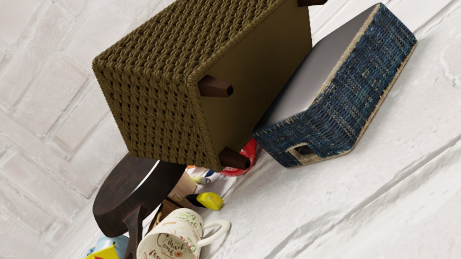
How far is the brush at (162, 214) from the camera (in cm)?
88.9
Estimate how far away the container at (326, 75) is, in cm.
60.0
